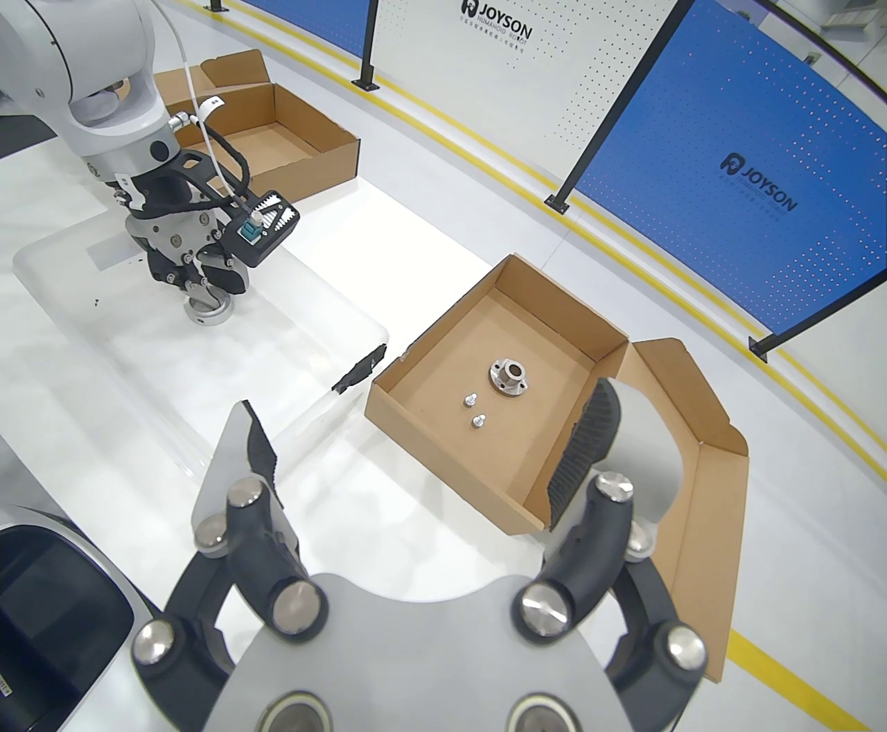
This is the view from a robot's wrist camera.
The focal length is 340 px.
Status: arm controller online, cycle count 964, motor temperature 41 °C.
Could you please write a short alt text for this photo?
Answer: A robot gripper hovers over a white table with an open cardboard box of metal parts, while another robot arm reaches into a translucent tray.
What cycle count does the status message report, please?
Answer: 964 cycles
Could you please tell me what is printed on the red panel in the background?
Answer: The panel is blue, not red; it reads JOYSON.
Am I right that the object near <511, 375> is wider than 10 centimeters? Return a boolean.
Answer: False
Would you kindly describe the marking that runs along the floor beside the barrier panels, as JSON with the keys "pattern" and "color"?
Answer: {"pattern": "stripes", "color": "yellow"}
